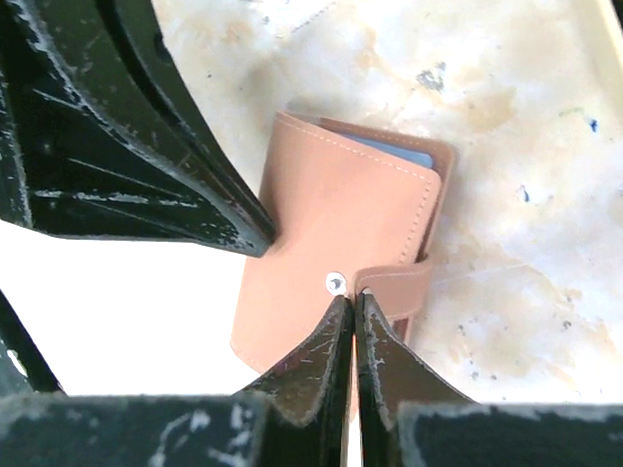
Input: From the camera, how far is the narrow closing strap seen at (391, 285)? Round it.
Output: ~16 cm
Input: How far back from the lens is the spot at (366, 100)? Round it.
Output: ~20 cm
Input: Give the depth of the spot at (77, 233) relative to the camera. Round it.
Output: ~17 cm
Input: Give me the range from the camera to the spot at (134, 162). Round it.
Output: ~16 cm
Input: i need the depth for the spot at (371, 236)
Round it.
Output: ~17 cm
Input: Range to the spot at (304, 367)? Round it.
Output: ~9 cm
